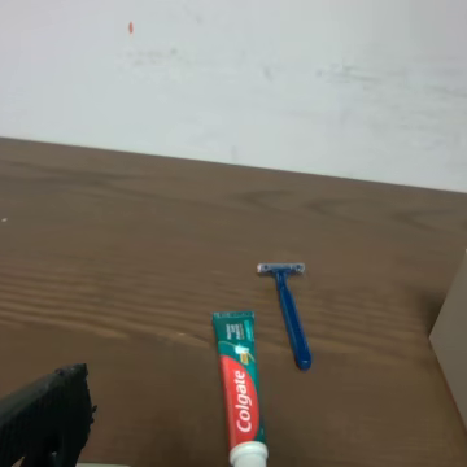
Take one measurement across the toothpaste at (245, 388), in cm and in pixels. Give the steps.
Real size ≈ 2.2 cm
Edges: (225, 391), (258, 387)
Apparent size = √((258 - 225)² + (391 - 387)²) = 33 px
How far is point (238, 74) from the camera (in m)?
0.551
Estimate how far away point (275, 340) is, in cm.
33.3
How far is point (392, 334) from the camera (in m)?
0.355
